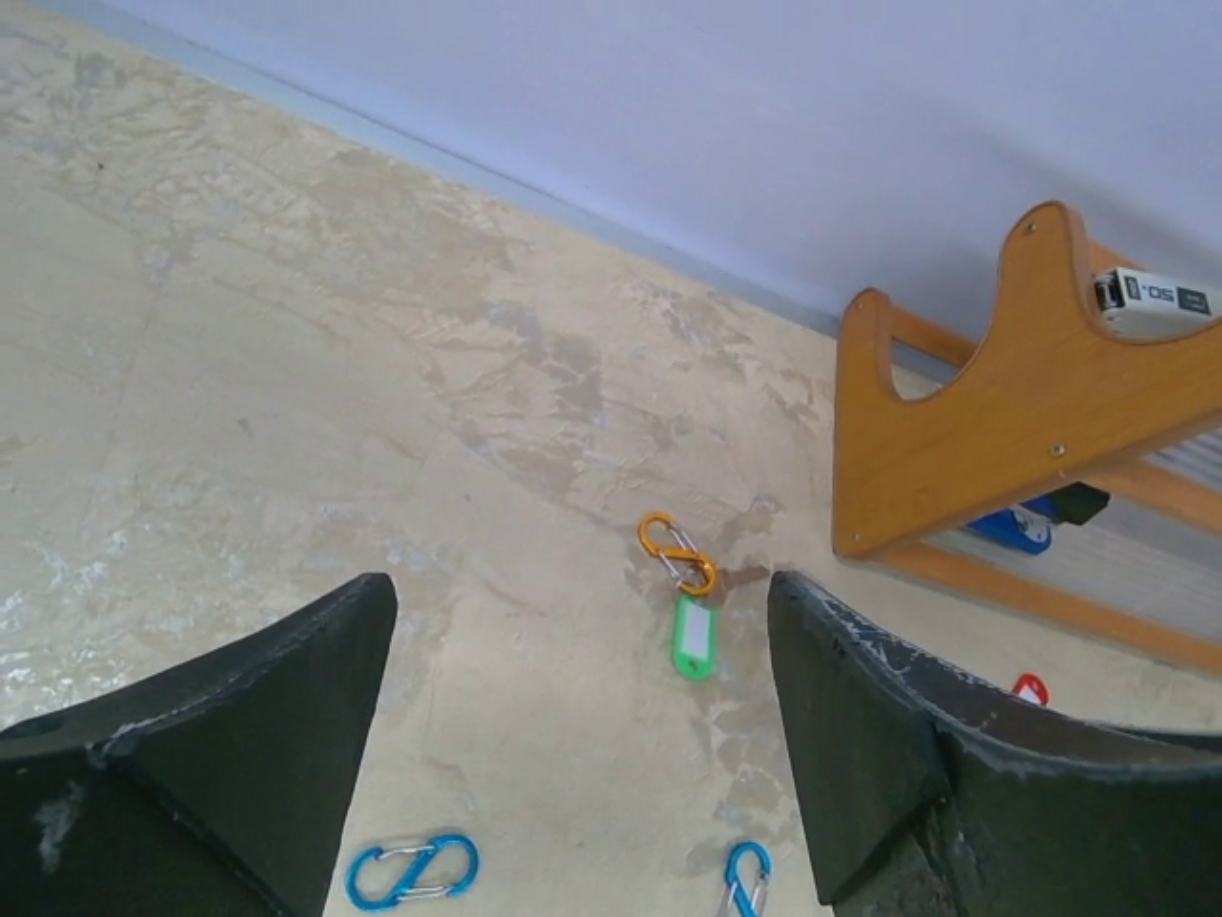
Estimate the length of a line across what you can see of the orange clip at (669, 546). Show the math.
Actual size ≈ 5.4 cm
Edge pixels: (642, 518), (711, 592)
Size in the image = sqrt((711 - 642)^2 + (592 - 518)^2) = 101 px
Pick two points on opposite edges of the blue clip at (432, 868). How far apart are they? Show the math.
Actual size ≈ 5.2 cm
Edge pixels: (347, 884), (478, 860)
Size in the image = sqrt((478 - 347)^2 + (884 - 860)^2) = 133 px
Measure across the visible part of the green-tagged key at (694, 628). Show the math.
Actual size ≈ 4.2 cm
Edge pixels: (694, 598), (694, 679)
Size in the image = 679 - 598 = 81 px
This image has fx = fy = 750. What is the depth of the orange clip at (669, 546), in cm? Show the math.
Depth = focal length * actual size / size in the image = 750 * 5.4 / 101 = 40.1 cm
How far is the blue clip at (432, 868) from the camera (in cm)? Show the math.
Depth = focal length * actual size / size in the image = 750 * 5.2 / 133 = 29.3 cm
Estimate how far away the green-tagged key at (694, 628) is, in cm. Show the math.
Depth = focal length * actual size / size in the image = 750 * 4.2 / 81 = 38.9 cm
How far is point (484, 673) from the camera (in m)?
0.34
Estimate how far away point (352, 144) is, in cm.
41.8
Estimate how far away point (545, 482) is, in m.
0.39
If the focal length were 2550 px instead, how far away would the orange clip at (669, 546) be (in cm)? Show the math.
Depth = focal length * actual size / size in the image = 2550 * 5.4 / 101 = 136.3 cm
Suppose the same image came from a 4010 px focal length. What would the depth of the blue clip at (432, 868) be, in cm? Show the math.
Depth = focal length * actual size / size in the image = 4010 * 5.2 / 133 = 156.8 cm
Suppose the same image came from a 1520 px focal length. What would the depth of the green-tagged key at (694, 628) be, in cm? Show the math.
Depth = focal length * actual size / size in the image = 1520 * 4.2 / 81 = 78.8 cm
